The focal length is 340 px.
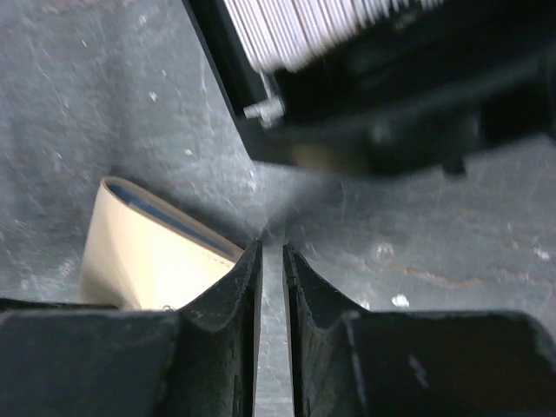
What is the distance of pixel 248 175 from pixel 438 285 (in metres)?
0.092

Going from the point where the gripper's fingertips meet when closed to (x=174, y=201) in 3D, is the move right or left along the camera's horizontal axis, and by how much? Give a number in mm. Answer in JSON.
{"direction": "left", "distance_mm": 45}

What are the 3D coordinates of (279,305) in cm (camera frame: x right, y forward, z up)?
(0.1, 16.9, -4.7)

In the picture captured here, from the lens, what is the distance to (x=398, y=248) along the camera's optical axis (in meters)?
0.140

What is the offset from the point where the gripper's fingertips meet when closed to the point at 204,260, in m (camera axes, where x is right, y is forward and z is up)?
(-0.029, -0.002, -0.004)

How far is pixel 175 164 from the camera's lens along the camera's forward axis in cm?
14.9

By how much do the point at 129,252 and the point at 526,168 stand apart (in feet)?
0.538

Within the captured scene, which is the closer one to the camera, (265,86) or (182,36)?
(265,86)

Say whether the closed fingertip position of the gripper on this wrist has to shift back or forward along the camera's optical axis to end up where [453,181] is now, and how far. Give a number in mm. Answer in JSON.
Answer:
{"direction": "back", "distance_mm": 27}

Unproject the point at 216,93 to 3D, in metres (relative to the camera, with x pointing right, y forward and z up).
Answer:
(-0.023, 0.131, 0.045)

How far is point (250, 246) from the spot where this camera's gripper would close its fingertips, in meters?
0.012

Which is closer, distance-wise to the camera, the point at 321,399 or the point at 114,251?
the point at 321,399

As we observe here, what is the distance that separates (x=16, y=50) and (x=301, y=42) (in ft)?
0.478

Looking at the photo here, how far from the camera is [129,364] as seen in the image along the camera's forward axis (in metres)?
0.031

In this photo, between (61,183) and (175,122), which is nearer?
(175,122)

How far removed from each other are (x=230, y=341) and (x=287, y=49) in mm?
54

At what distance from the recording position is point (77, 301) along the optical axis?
0.210 metres

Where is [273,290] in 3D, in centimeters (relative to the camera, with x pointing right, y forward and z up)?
(-0.2, 16.6, -3.9)

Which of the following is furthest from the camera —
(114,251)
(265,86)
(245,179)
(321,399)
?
(114,251)

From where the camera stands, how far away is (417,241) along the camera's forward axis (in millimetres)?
136

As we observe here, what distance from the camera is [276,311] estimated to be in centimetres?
17.1

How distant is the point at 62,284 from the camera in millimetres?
206

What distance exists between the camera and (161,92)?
0.448 feet

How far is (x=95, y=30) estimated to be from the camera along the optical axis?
132 millimetres

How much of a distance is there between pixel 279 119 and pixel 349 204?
0.216ft

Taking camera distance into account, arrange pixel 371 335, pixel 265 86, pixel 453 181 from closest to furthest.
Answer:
pixel 371 335 → pixel 265 86 → pixel 453 181

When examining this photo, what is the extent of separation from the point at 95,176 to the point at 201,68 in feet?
0.258
